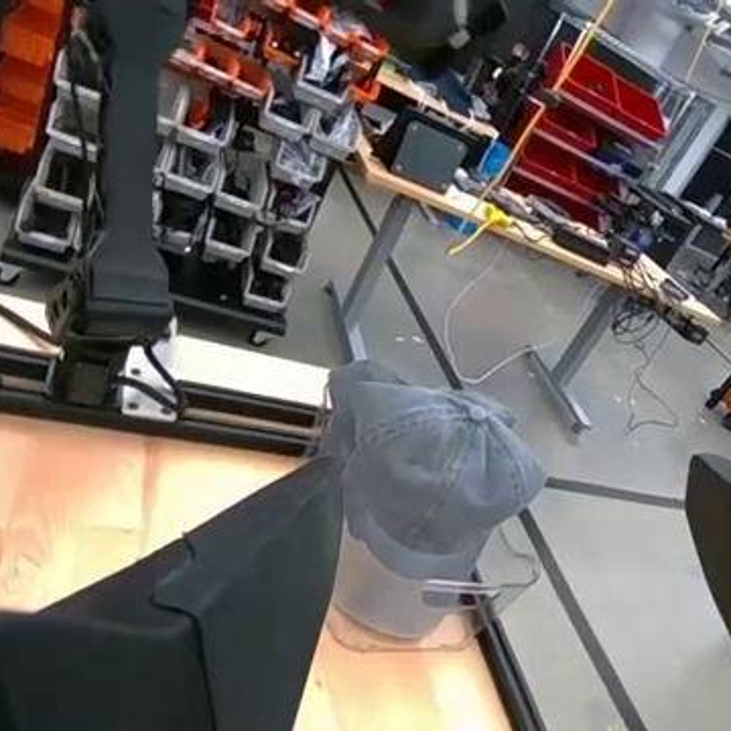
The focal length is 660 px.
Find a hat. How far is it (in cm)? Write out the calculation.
Position in the image: (441, 476)
Edges: (376, 628), (448, 391)
Apparent span = √((448 − 376)² + (628 − 391)²) = 248 px
True span ≈ 21.5 cm
Distance from the camera = focal length × true span / apparent span = 660 × 21.5 / 248 = 57.2 cm
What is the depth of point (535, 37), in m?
4.80
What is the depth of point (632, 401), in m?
3.82
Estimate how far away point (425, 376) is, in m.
2.85
